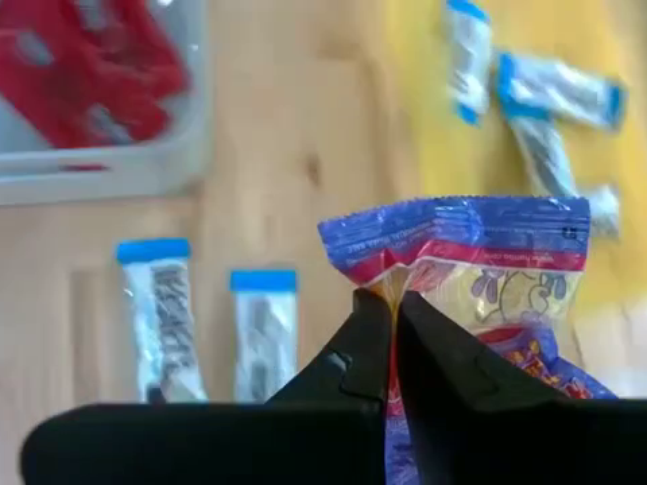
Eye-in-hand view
Distance of the purple-blue packet near 476,291 from camera < 2in? Reply YES or NO.
NO
How much distance separates the camera from the spot at pixel 349,173?
Roughly 9.8in from the viewpoint.
The spot at pixel 367,270 and the spot at pixel 276,232: which one is nearer to the camera?
The spot at pixel 367,270, by the look of it.
